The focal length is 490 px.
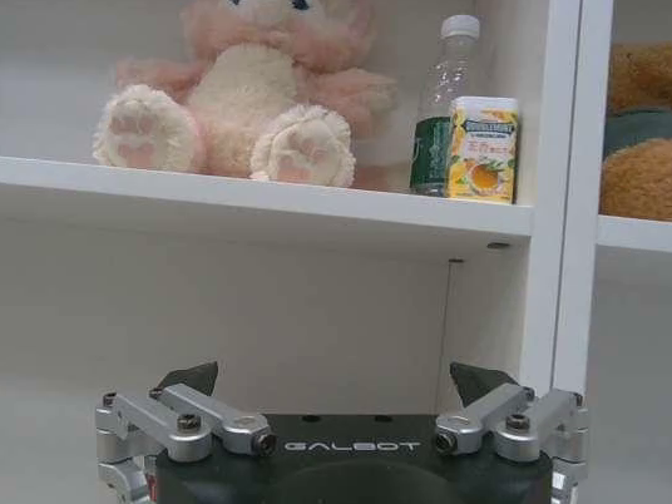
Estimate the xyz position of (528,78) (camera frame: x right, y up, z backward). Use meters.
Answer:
(0.128, 0.116, -0.333)

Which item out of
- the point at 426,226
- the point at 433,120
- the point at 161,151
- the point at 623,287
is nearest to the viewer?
the point at 426,226

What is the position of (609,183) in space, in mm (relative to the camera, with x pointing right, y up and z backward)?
(176, 44, -324)

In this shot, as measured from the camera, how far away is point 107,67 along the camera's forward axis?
56.2cm

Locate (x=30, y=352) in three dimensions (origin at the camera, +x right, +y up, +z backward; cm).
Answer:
(-34.5, -11.4, -53.3)

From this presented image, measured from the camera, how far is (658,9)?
54.7 centimetres

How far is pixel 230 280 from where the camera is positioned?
534 millimetres

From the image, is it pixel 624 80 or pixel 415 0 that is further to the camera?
pixel 415 0

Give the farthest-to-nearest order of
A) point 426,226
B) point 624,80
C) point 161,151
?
point 624,80
point 161,151
point 426,226

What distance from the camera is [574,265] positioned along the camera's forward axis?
0.294 meters

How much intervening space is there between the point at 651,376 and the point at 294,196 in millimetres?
440

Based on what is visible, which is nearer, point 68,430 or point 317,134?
point 317,134

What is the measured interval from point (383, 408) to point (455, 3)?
17.81 inches

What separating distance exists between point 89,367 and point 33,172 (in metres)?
0.297

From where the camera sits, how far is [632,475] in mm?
507

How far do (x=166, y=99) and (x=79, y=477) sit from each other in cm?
43.3

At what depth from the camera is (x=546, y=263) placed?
0.966 feet

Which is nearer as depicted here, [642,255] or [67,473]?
[642,255]

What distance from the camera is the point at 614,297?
51.9cm

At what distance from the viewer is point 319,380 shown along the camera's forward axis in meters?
0.523

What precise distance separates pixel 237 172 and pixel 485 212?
7.85 inches

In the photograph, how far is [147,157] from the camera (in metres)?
0.328

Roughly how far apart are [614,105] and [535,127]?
0.651ft
